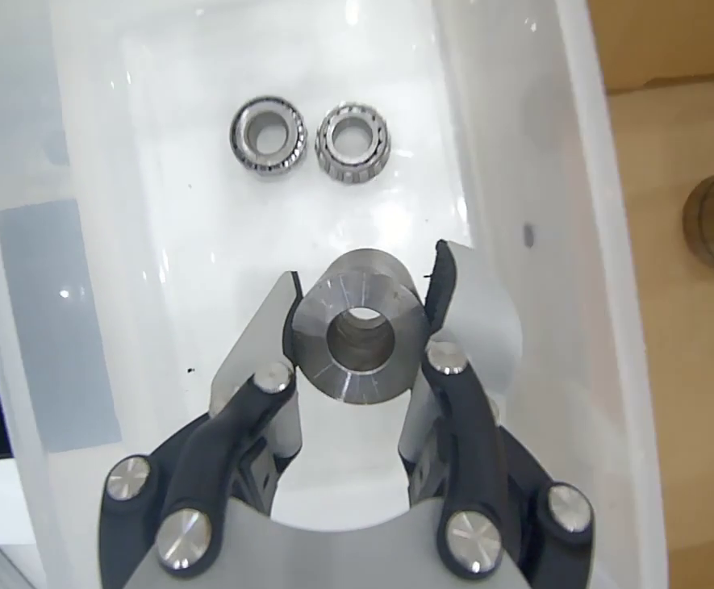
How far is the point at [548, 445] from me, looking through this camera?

approximately 6.5 in

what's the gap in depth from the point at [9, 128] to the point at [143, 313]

approximately 3.3 in

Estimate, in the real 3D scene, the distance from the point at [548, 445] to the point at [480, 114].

approximately 5.8 in

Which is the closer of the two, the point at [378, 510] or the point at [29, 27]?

the point at [29, 27]

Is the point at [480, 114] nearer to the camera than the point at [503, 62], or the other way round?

the point at [503, 62]

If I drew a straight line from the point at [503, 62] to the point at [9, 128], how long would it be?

approximately 7.1 in

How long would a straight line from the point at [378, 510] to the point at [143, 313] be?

approximately 6.7 in

